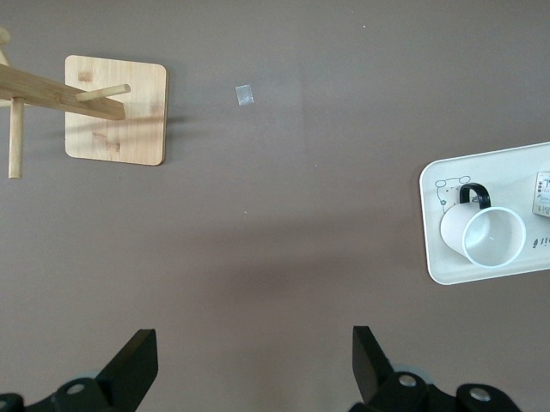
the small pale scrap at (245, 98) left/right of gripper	Left
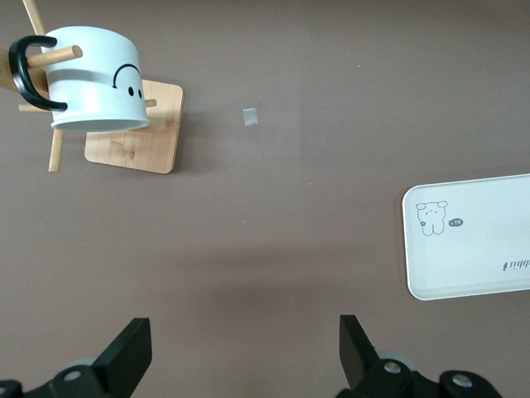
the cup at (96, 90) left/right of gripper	Left
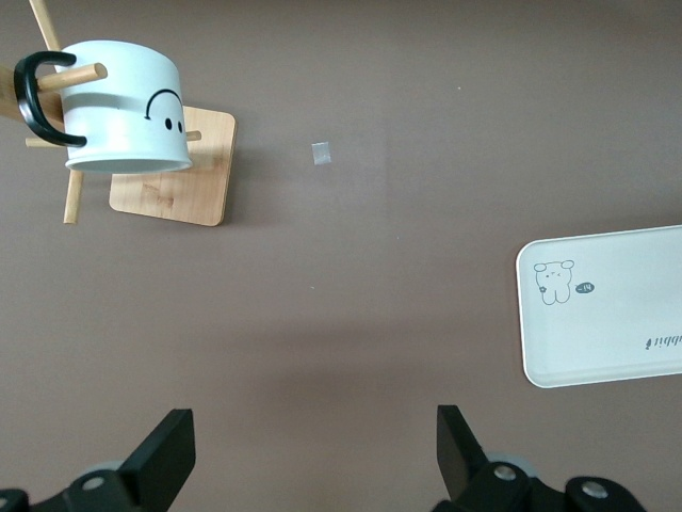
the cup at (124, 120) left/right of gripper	Left
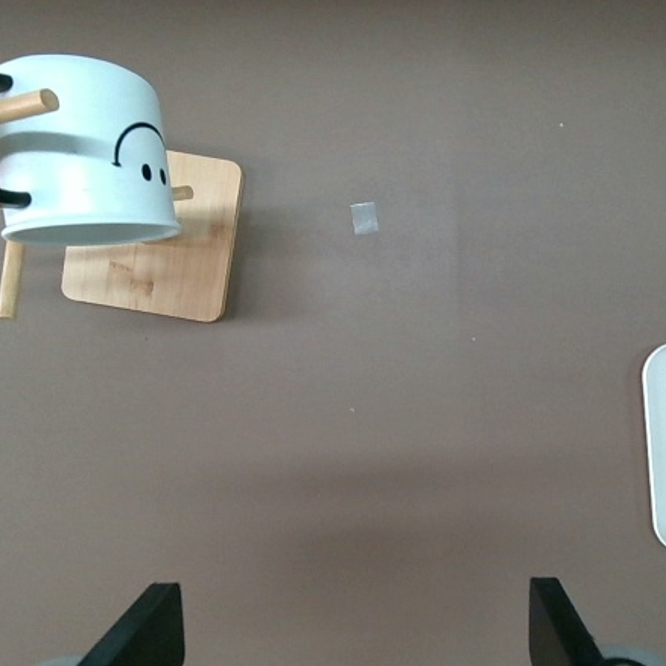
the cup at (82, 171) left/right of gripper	Left
